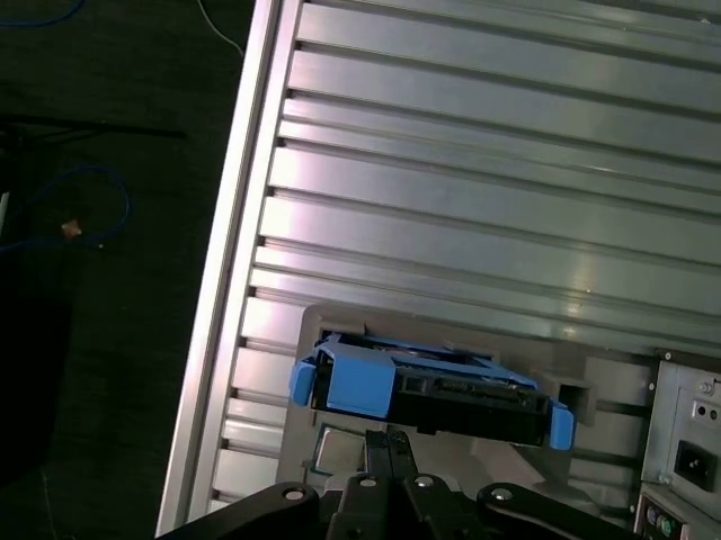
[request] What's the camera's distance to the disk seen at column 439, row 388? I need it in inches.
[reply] 7.4 in
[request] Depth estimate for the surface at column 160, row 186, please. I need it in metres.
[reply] 1.179 m
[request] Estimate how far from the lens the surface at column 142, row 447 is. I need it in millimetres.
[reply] 1146 mm
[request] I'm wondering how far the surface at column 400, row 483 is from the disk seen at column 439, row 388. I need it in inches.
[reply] 2.8 in
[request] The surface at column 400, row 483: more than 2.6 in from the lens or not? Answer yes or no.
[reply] yes
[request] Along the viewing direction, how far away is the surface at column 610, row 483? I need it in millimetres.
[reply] 337 mm
